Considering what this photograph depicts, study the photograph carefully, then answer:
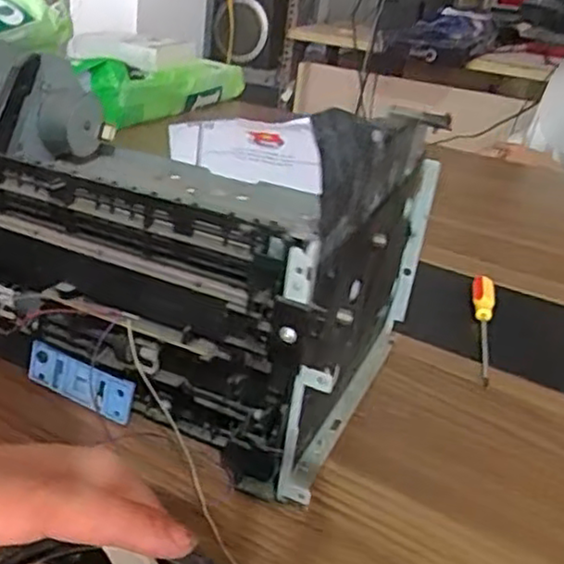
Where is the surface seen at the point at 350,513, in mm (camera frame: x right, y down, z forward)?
(33, 116, 354)

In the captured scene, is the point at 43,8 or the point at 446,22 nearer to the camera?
the point at 43,8

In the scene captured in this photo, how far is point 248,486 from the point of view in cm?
35.1

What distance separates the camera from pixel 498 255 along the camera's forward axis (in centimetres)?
68.9

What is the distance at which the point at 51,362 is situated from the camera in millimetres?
396

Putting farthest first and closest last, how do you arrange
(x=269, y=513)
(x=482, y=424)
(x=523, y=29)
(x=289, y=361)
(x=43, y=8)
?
(x=523, y=29), (x=43, y=8), (x=482, y=424), (x=269, y=513), (x=289, y=361)

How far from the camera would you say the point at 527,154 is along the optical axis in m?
1.177

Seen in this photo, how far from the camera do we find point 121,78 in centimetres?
89.2

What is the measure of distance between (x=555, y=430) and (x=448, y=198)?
1.396ft

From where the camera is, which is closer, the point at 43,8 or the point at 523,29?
the point at 43,8

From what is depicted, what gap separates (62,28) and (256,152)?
28.7 centimetres

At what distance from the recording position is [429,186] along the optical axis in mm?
462

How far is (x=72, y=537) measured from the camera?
20.4 centimetres

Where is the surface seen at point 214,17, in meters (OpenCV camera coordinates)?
(-0.214, -0.828, 2.133)

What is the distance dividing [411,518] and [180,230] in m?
0.185

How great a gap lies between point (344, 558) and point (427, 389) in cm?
16.0

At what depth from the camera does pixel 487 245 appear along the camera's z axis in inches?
27.98

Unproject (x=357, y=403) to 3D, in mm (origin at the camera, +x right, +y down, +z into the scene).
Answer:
(45, 75, 434)

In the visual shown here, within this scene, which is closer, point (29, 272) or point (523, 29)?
point (29, 272)

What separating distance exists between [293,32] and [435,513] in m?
1.890

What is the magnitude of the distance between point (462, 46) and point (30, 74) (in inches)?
59.60

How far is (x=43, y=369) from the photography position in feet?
1.306

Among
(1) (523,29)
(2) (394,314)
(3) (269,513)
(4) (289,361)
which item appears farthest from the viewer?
(1) (523,29)
